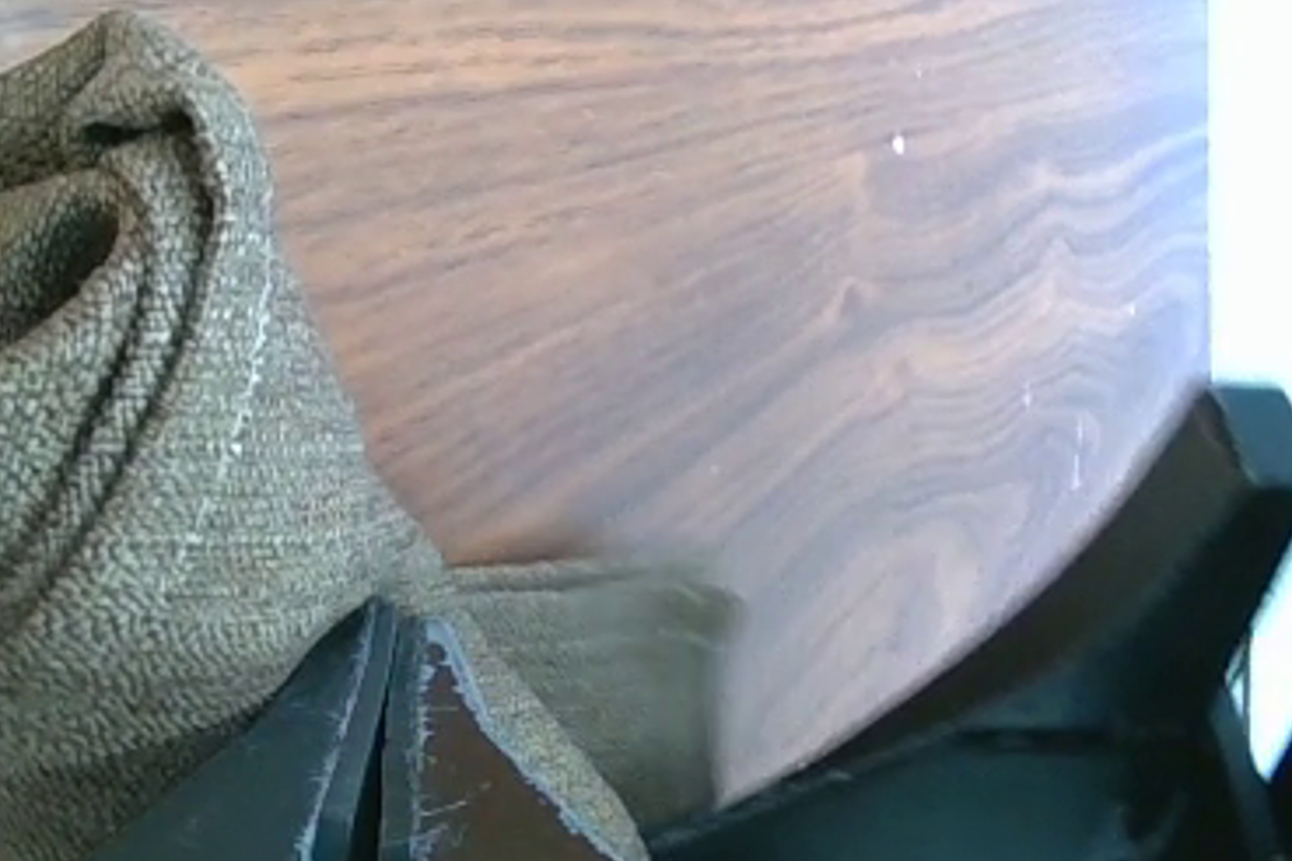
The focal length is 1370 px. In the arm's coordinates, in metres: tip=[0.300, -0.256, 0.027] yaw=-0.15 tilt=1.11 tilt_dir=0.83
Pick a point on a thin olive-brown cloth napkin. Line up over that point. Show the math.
Thin olive-brown cloth napkin: pixel (12, 411)
Where the gripper would land: (262, 629)
Error right in the image ≈ -0.051 m
Error up in the image ≈ 0.026 m
Image right, in the arm's axes = (cos(yaw), sin(yaw)) = (cos(-0.15), sin(-0.15)) = (0.989, -0.149)
Image up, in the arm's axes = (-sin(yaw), cos(yaw)) = (0.149, 0.989)
Move = error right * image right + error up * image up = -0.051 * (0.989, -0.149) + 0.026 * (0.149, 0.989) = (-0.047, 0.033) m
New position = tip + move = (0.300, -0.256) + (-0.047, 0.033) = (0.253, -0.223) m
Distance to move = sqrt((-0.047)^2 + 0.033^2) = 0.057 m
Lined up to begin with (within 0.02 m)? 0.057 >= 0.02, so no
